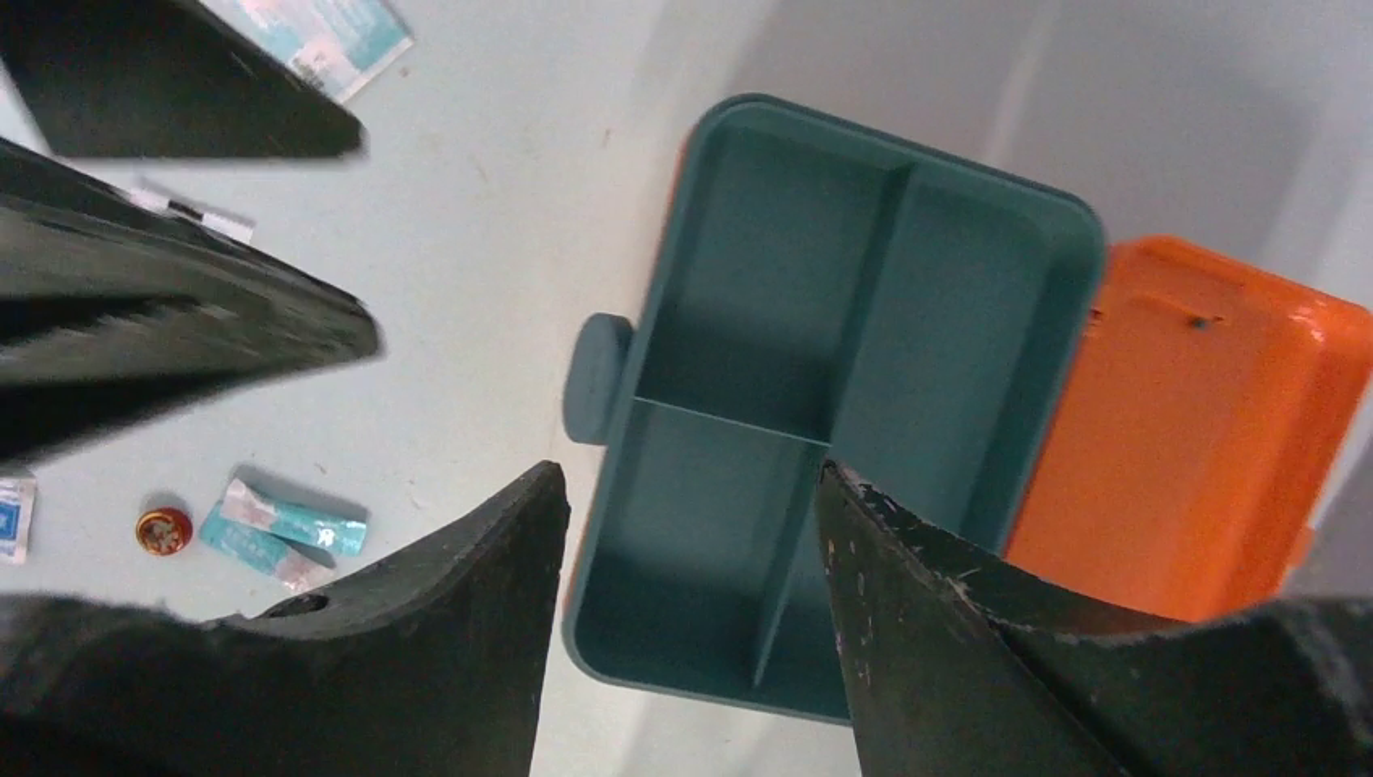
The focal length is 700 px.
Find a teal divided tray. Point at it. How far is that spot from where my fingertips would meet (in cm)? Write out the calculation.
Where the fingertips would meet: at (689, 471), depth ≈ 14.9 cm
Teal divided tray: at (879, 275), depth ≈ 25.2 cm
Ahead = object depth − fingertip depth = 25.2 − 14.9 = 10.3 cm
Right of the fingertips ≈ 6.8 cm
Down from the fingertips ≈ -5.9 cm
Straight-line distance = √(ahead² + right² + down²) = √(10.3² + 6.8² + (-5.9)²) = 13.7 cm
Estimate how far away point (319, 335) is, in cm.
14.6
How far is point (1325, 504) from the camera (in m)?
0.42
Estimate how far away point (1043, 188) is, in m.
0.24
